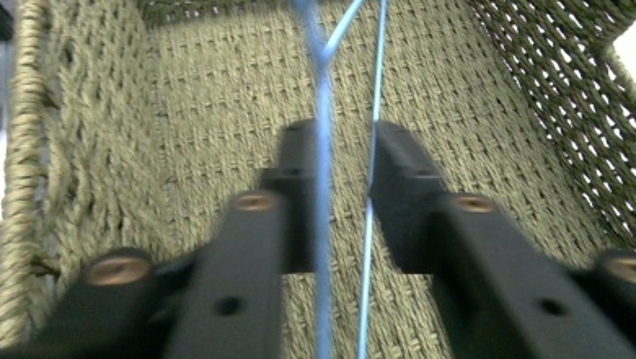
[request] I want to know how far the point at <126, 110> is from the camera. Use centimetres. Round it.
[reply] The camera is 18 cm from the point at <126, 110>.
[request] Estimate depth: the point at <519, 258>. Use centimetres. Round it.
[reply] 6 cm from the camera.
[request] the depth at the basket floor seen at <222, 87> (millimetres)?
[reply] The camera is 239 mm from the basket floor seen at <222, 87>.
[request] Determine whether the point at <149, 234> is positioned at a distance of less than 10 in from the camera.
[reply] yes
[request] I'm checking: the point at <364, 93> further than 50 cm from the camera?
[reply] no
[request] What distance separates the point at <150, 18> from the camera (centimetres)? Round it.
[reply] Roughly 26 cm.
